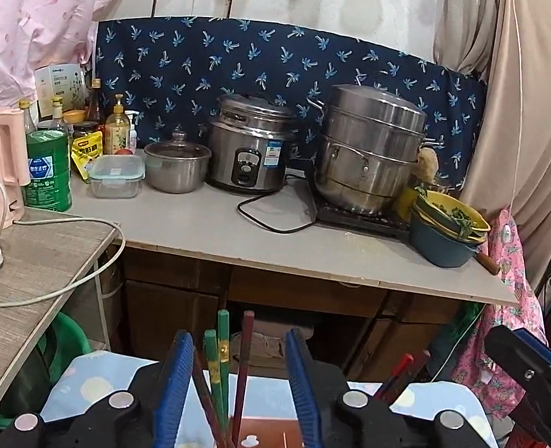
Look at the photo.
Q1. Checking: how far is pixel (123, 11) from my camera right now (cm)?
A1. About 96.5 centimeters.

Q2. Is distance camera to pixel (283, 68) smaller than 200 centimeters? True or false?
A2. True.

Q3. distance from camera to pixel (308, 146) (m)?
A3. About 1.157 meters.

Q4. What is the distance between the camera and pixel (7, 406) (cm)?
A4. About 38.9 centimeters.

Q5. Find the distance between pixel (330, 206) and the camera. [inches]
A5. About 34.4 inches.

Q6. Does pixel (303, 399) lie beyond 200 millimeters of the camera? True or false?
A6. False.

